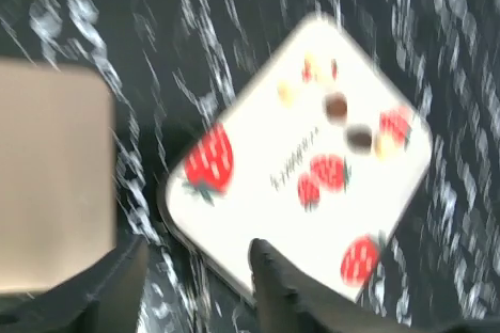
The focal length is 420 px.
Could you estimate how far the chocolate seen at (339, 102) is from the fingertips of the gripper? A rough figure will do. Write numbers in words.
Eighteen inches
